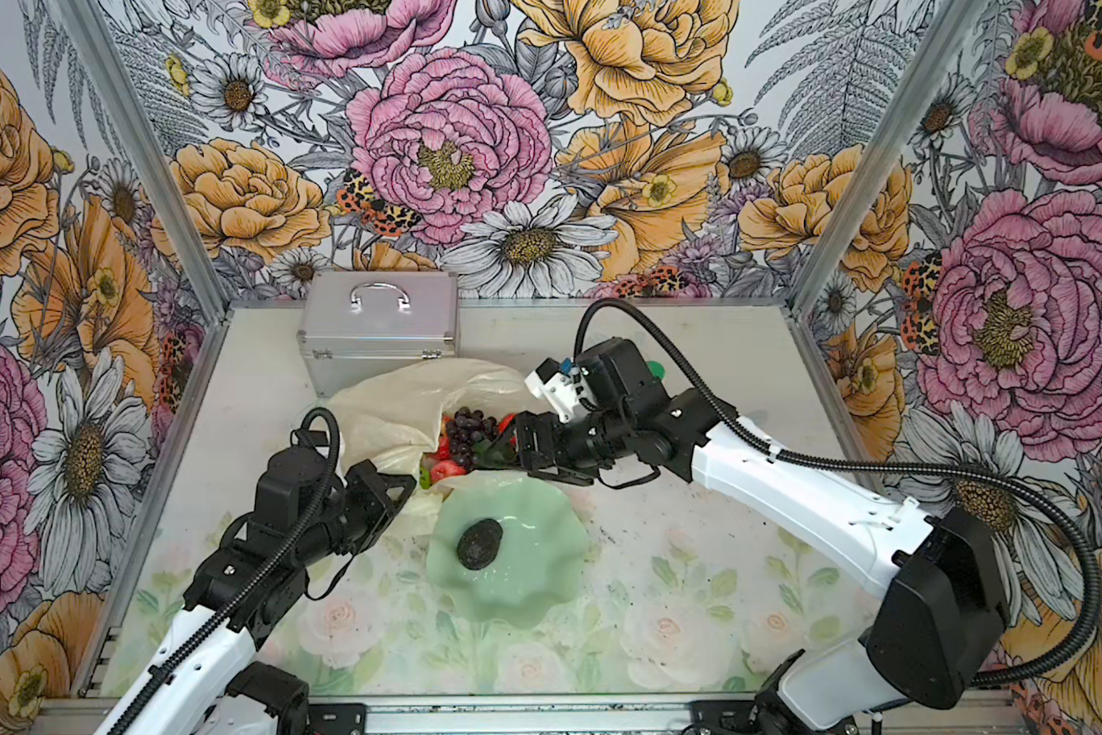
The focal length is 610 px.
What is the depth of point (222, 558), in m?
0.56
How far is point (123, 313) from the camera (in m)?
0.97
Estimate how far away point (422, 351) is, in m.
1.00
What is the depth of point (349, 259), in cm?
121.1
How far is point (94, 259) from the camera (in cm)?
89.3
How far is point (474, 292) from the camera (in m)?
1.28
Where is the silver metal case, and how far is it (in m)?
(354, 325), 1.009 m
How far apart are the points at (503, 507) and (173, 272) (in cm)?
74.2
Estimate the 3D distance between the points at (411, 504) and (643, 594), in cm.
37.2
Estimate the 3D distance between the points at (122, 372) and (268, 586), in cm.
58.8
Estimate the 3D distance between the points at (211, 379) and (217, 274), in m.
0.24
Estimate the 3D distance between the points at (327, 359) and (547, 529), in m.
0.45
